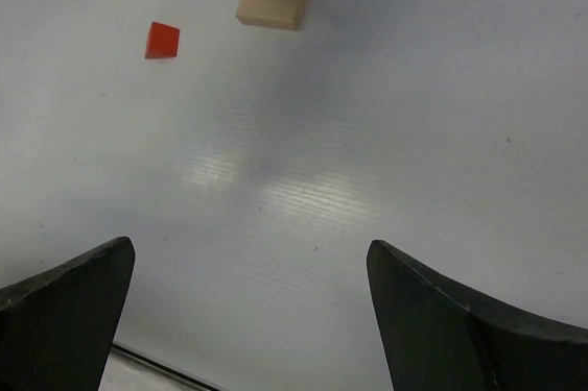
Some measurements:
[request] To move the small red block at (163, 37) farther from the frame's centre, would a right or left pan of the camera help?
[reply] right
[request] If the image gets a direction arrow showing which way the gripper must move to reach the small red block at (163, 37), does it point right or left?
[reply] left
